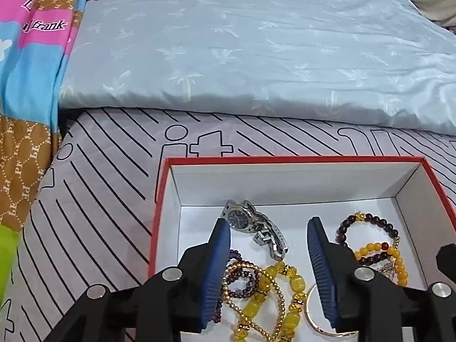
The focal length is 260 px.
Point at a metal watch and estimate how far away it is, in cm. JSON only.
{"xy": [242, 216], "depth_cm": 21.2}
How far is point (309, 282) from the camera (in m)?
0.195
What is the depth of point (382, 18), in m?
0.666
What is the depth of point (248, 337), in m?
0.158
